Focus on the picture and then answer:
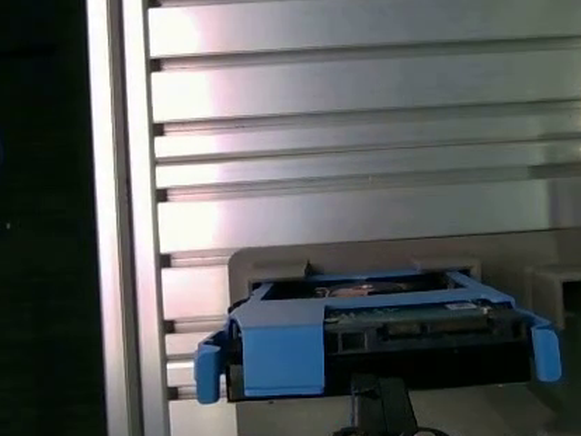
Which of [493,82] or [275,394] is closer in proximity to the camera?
[275,394]

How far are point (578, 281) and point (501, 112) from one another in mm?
109

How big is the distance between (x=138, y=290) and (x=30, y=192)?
3.061 feet

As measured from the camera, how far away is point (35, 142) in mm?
1170

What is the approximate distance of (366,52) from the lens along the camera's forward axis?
33.1cm

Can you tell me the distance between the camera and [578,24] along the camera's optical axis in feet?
1.048

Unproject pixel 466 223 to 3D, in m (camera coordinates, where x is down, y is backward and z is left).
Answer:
(0.003, -0.329, -0.107)

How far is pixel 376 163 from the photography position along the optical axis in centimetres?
33.3

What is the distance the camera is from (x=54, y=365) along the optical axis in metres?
1.178

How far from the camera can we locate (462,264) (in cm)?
29.1

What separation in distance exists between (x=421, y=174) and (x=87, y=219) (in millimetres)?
964

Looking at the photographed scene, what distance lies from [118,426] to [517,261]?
0.848ft

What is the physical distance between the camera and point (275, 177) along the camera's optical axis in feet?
1.108

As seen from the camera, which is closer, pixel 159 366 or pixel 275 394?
pixel 275 394

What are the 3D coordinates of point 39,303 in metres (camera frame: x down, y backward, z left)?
(0.169, -1.177, 0.499)

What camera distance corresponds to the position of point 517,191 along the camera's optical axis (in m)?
0.326

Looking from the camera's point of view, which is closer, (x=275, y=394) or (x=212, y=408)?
(x=275, y=394)

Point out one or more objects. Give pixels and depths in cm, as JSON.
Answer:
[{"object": "disk", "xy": [375, 342], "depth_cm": 18.2}]
